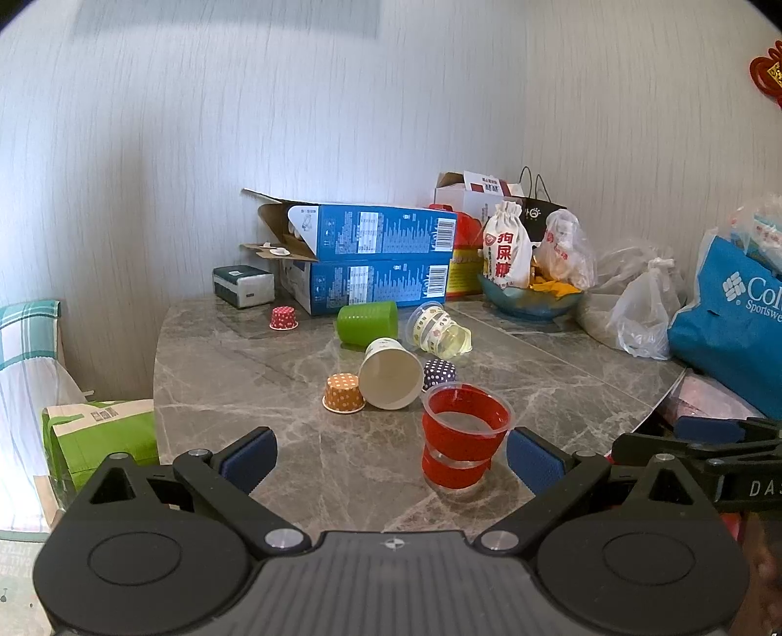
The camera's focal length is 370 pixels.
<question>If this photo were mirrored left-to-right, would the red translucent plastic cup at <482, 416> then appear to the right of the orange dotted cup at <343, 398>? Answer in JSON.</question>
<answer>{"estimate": "no"}</answer>
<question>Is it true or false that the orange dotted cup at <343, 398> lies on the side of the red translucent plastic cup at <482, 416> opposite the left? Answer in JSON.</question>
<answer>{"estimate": "false"}</answer>
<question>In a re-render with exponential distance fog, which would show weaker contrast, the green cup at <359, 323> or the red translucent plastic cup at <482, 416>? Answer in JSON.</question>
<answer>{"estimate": "the green cup"}</answer>
